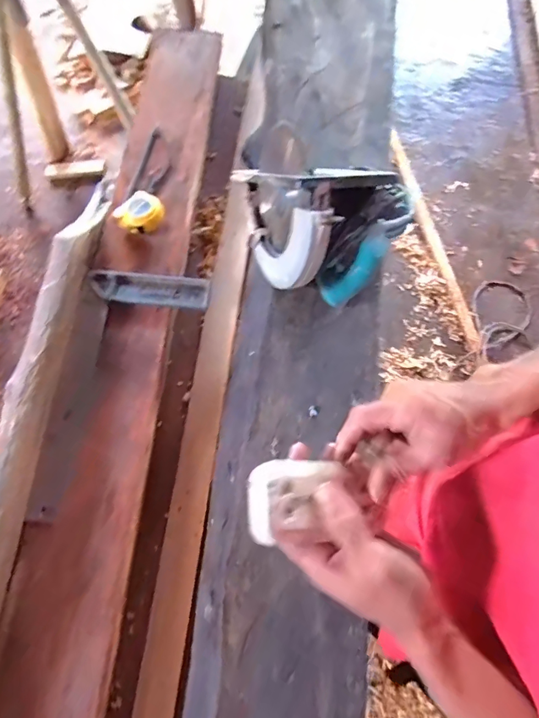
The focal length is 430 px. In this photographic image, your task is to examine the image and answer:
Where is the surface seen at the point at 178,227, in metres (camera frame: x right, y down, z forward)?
(-0.144, -0.208, 0.678)

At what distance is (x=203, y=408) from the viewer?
2.074ft

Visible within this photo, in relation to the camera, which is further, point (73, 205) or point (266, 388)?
point (73, 205)

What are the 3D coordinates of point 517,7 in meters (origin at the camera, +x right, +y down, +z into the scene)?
(1.169, -1.655, 2.017)

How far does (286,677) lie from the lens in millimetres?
481

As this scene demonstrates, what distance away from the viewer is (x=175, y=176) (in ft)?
2.293

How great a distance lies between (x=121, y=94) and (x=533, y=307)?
60.55 inches

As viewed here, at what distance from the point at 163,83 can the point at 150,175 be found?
0.184 m

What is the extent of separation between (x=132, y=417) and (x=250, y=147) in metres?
0.519

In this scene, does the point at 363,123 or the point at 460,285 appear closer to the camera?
the point at 363,123

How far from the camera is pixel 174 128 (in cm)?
76.7

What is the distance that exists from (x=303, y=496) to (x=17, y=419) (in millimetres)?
378

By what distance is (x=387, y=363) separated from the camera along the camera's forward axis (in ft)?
4.714

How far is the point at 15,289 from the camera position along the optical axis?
1.613m

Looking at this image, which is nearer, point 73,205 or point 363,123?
point 363,123

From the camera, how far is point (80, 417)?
1.754ft

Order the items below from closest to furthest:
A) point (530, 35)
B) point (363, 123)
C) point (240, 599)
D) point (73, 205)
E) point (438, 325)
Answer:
1. point (240, 599)
2. point (363, 123)
3. point (438, 325)
4. point (73, 205)
5. point (530, 35)

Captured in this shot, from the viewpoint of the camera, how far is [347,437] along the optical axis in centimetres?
35.4

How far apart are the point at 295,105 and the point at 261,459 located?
0.587 meters

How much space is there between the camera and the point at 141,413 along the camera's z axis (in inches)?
22.19

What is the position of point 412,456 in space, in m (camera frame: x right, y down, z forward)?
(0.114, 0.077, 0.342)

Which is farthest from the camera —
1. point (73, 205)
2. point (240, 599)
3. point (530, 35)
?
point (530, 35)

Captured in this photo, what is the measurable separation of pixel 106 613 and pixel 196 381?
312mm
